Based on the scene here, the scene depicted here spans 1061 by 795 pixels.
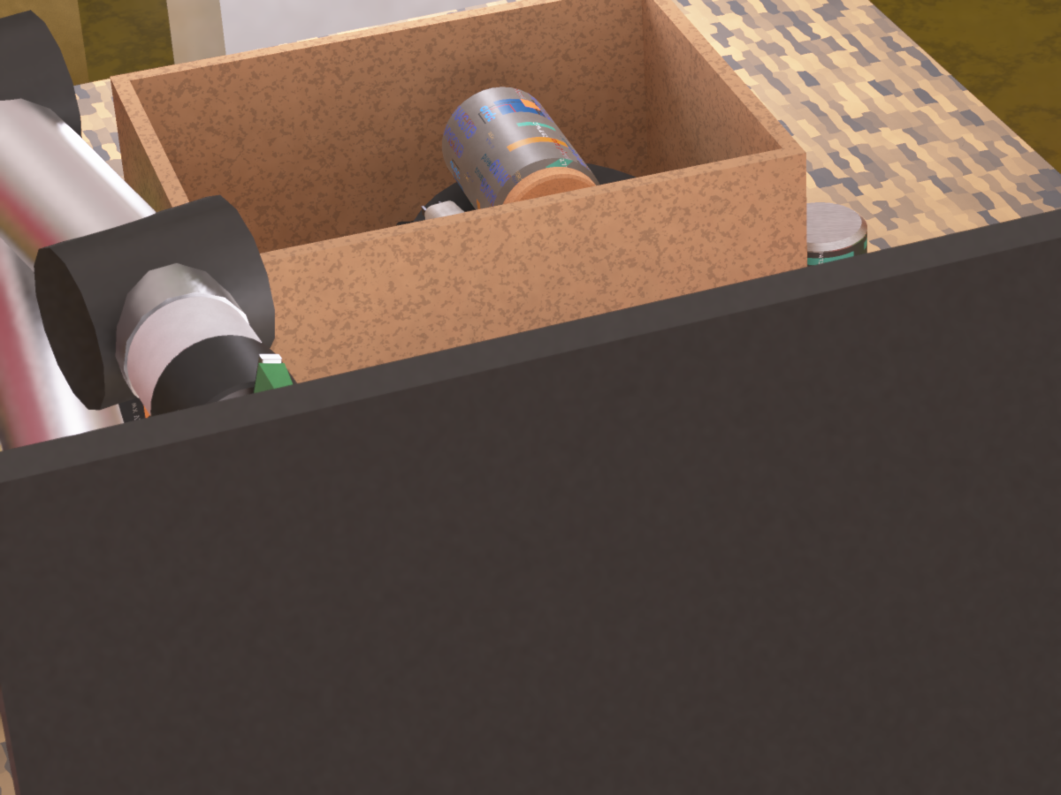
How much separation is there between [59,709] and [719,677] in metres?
0.263

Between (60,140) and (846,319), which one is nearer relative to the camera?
(846,319)

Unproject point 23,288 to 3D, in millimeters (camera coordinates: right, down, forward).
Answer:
(-294, -63, 1816)

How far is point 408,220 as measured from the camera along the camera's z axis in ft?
7.555

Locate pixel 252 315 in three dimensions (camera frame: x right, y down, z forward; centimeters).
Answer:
(-15.4, -4.5, 173.8)

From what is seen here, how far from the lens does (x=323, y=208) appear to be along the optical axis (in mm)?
2276

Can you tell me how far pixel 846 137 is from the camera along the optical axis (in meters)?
2.521

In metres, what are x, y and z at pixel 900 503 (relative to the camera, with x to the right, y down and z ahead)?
(0.144, 0.041, 1.218)

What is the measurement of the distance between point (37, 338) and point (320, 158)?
475mm

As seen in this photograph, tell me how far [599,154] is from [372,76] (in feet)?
0.632

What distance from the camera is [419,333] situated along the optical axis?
2010 millimetres

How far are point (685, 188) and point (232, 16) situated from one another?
1547mm

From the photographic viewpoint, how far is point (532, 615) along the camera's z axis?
1.184 metres

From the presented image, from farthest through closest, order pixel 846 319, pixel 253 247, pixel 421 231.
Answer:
pixel 421 231 → pixel 253 247 → pixel 846 319

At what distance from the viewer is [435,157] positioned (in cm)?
228.4

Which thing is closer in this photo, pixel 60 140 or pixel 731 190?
pixel 60 140

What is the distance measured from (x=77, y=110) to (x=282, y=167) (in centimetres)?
44.2

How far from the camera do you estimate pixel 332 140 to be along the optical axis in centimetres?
225.0

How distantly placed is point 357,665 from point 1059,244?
0.308 m

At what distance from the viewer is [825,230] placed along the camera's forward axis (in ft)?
7.032

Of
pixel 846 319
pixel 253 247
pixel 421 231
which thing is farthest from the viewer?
pixel 421 231

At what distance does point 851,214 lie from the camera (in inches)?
85.09
